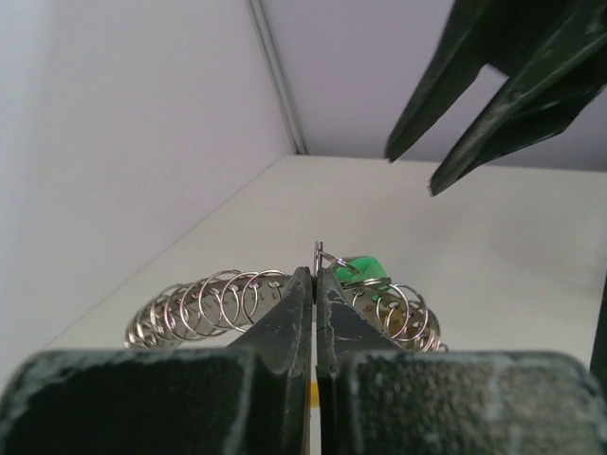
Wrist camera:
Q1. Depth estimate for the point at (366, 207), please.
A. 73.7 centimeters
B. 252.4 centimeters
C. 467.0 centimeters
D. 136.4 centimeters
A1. A

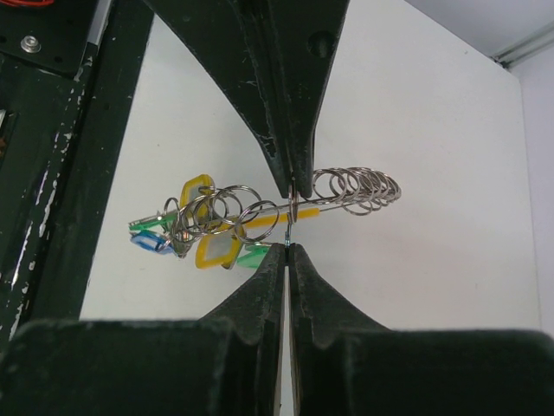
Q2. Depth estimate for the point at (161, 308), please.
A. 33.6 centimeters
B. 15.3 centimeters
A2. A

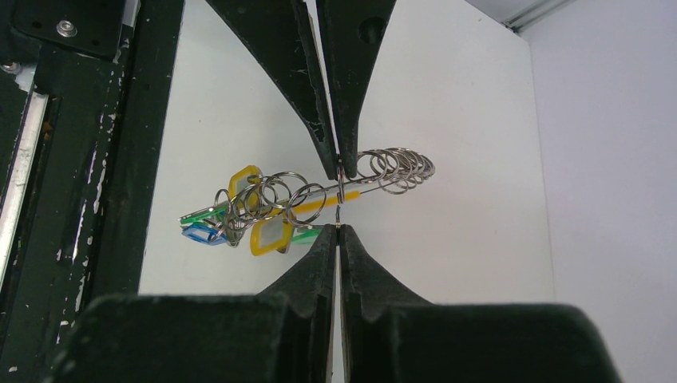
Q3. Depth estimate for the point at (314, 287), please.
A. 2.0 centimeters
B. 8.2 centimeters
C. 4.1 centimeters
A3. B

